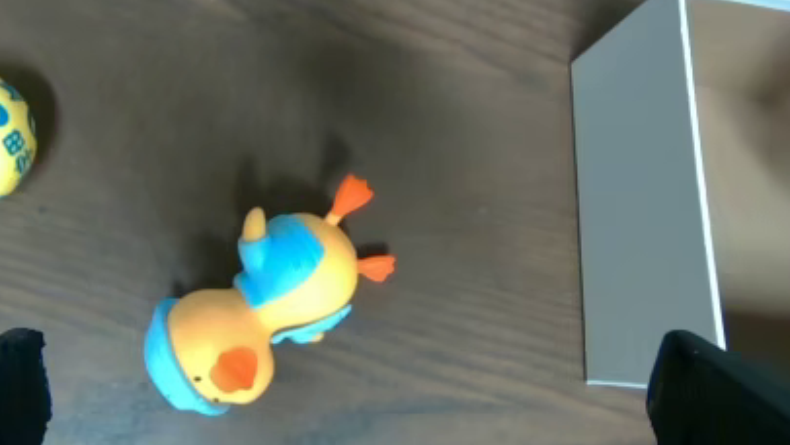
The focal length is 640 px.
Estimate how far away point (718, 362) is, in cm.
8.0
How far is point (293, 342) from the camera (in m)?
0.310
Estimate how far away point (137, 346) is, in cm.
29.7
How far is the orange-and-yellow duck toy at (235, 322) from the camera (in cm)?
27.3
